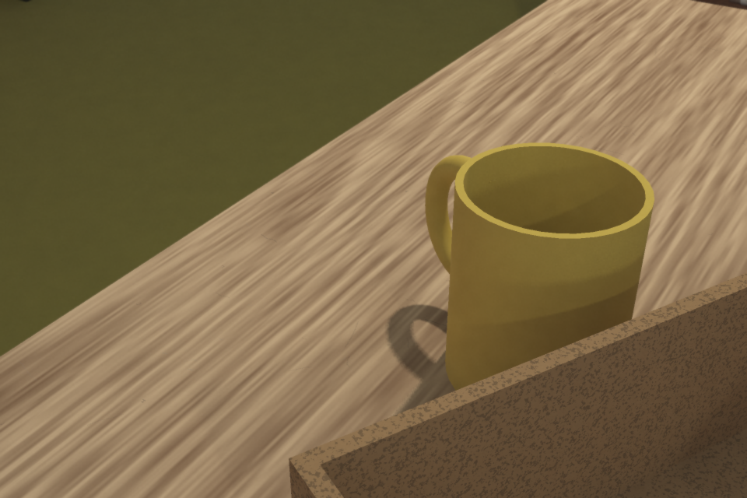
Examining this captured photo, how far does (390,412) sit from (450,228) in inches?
3.53

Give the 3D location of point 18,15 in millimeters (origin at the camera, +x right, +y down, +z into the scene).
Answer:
(-1029, -675, 2686)

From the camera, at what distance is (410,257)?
44.5 centimetres

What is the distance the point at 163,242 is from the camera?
1.658 meters

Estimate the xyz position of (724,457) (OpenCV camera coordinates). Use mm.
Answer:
(125, 75, 331)

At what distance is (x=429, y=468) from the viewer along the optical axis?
0.255 metres

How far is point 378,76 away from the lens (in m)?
2.303

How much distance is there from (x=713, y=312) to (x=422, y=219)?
0.670ft

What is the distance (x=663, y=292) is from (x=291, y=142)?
63.97 inches

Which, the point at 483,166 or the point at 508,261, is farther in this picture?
the point at 483,166

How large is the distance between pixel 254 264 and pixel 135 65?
2.056 m

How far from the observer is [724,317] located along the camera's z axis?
0.296 metres

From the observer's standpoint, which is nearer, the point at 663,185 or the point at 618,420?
the point at 618,420

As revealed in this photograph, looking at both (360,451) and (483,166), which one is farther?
(483,166)

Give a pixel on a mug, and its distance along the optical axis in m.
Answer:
(529, 271), 0.312 m

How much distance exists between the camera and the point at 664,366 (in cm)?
29.2

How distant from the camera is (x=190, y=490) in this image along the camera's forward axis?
322 mm

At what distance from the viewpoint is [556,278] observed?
0.312 meters
